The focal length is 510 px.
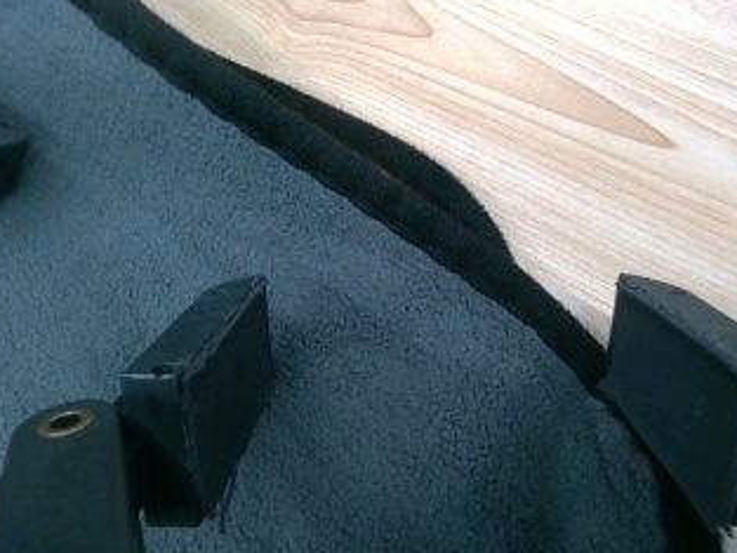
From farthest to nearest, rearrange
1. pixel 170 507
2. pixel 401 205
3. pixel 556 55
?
pixel 556 55, pixel 401 205, pixel 170 507

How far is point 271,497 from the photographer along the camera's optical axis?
8.5cm

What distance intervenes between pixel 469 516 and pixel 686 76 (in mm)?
122

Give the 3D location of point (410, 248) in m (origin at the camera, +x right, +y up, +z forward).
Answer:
(0.008, 0.006, 0.099)

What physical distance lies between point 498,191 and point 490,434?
63 millimetres

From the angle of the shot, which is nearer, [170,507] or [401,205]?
[170,507]

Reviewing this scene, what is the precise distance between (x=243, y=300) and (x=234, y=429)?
0.065 ft

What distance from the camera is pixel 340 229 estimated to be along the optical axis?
10.2 centimetres

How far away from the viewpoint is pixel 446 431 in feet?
0.275

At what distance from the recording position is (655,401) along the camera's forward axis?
74 mm

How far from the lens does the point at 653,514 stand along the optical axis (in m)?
0.076

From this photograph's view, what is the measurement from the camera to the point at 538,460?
81mm

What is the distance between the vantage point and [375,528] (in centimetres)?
8.1

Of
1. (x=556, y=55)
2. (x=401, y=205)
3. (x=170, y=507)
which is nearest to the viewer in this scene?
(x=170, y=507)

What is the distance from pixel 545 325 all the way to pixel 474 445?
25 mm

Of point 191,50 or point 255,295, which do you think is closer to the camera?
point 255,295

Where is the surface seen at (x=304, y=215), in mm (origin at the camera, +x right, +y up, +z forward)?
(-13, 12, 104)

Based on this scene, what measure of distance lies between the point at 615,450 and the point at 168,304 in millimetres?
84

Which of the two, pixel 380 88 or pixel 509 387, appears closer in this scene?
pixel 509 387

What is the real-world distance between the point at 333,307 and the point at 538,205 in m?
0.057

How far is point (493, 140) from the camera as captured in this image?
0.423 feet

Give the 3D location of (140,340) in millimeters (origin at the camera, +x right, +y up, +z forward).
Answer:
(-43, -12, 98)

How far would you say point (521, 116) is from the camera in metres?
0.130
